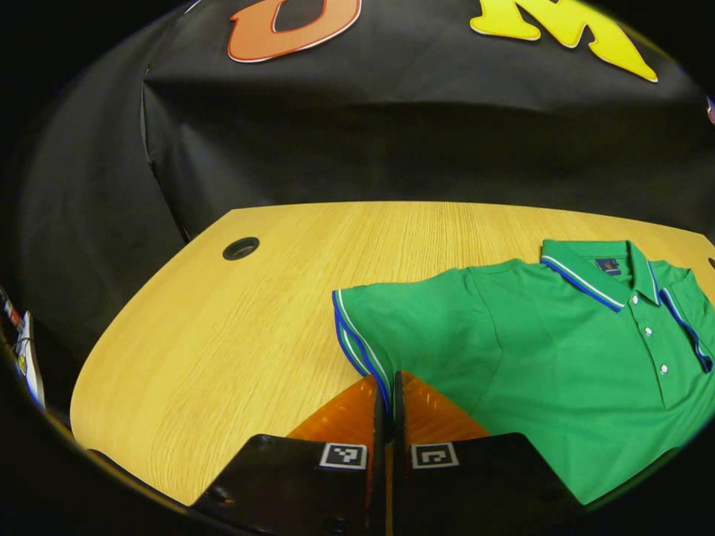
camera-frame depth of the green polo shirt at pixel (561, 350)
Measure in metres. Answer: 0.112 m
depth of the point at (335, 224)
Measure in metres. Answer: 0.316 m
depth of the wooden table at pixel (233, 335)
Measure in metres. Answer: 0.191 m
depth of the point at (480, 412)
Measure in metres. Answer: 0.103 m
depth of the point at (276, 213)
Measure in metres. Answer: 0.389 m
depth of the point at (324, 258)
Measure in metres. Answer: 0.256 m
